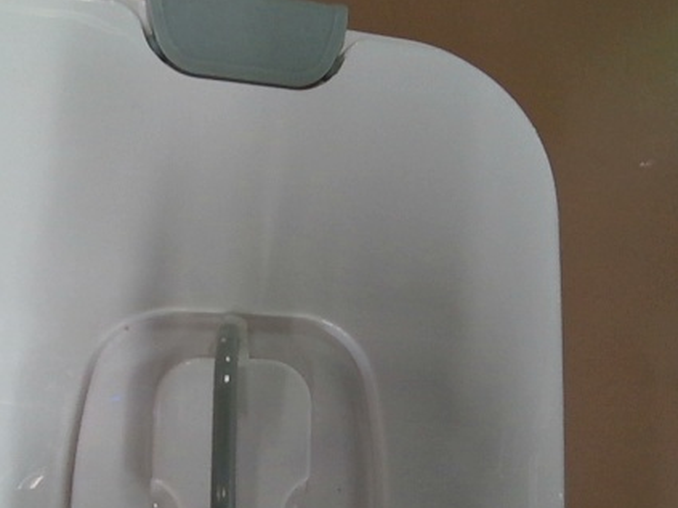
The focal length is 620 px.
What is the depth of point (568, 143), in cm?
43.2
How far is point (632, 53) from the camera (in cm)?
45.0
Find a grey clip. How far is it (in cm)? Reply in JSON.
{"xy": [228, 34], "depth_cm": 19.0}
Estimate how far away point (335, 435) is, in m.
0.204
